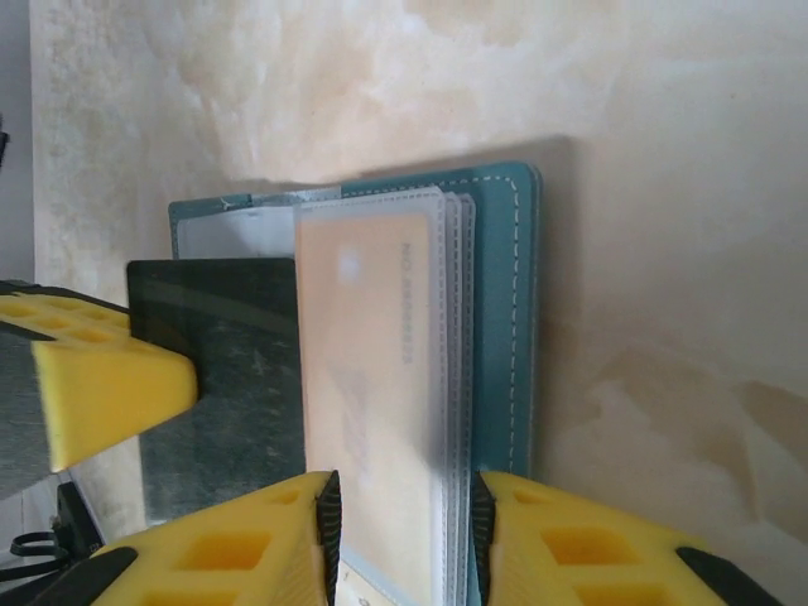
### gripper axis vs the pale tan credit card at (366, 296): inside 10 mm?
no

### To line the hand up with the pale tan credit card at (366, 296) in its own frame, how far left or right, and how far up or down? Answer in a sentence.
It's 0.9 cm left and 2.7 cm up in the gripper's frame.

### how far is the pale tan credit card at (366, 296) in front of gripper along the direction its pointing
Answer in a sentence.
Ignoring sideways offset, the pale tan credit card at (366, 296) is ahead of the fingertips along the approach axis by 3.2 cm.

